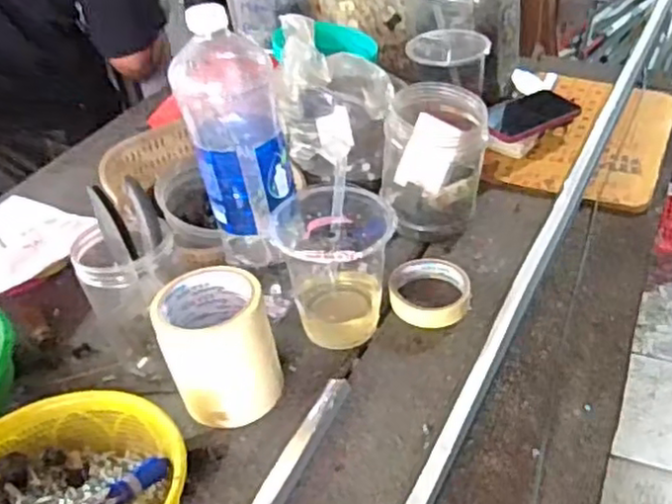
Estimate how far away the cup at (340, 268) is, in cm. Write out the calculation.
Edges: (337, 186), (337, 352)
True span ≈ 16.5 cm
Span in pixels = 352 − 186 = 166 px
Focal length ≈ 700 px
Distance = focal length × true span / span in pixels = 700 × 16.5 / 166 = 69.6 cm
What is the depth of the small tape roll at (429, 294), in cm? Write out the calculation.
Edges: (388, 294), (471, 294)
True span ≈ 9.1 cm
Span in pixels = 471 − 388 = 83 px
Distance = focal length × true span / span in pixels = 700 × 9.1 / 83 = 76.7 cm
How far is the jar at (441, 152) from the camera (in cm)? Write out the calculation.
Edges: (438, 82), (428, 242)
True span ≈ 19.2 cm
Span in pixels = √((438 − 428)² + (242 − 82)²) = 160 px
Distance = focal length × true span / span in pixels = 700 × 19.2 / 160 = 84.0 cm
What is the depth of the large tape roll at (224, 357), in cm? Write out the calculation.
Edges: (196, 269), (238, 428)
True span ≈ 15.0 cm
Span in pixels = √((238 − 196)² + (428 − 269)²) = 164 px
Distance = focal length × true span / span in pixels = 700 × 15.0 / 164 = 64.0 cm
